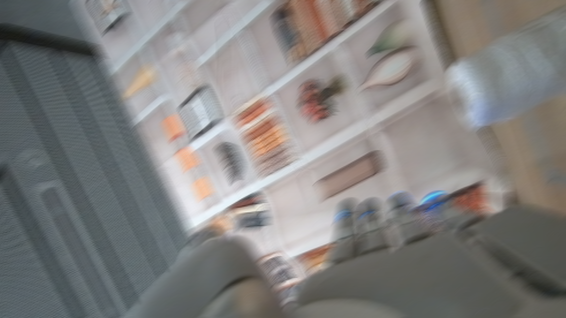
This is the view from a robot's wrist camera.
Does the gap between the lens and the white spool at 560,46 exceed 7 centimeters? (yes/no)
yes
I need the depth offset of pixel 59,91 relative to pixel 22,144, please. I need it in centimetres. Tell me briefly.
Around 22.1 centimeters deeper.
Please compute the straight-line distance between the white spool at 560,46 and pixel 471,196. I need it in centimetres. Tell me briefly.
Roughly 44.0 centimeters.
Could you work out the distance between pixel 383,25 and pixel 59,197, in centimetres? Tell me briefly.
About 145.2 centimeters, straight-line.
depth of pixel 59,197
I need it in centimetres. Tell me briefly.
123.9 centimeters, roughly.
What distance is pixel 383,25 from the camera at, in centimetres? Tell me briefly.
About 55.4 centimeters from the camera.
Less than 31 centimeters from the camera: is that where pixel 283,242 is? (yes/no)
no
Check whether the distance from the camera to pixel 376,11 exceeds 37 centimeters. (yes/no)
yes
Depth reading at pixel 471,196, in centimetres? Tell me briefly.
It's roughly 49.7 centimeters from the lens.
